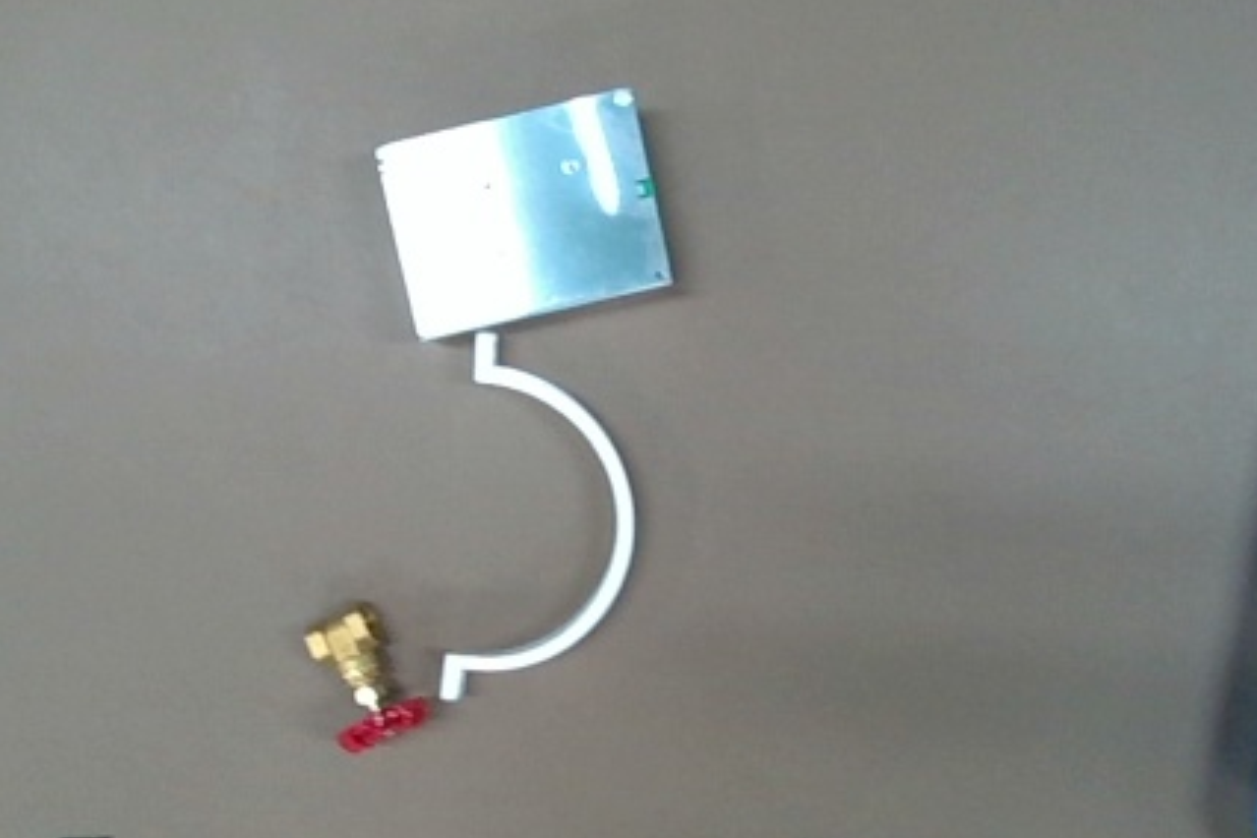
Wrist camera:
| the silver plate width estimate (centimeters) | 13 |
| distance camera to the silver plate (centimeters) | 57 |
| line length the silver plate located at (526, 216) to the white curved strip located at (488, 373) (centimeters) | 8 |
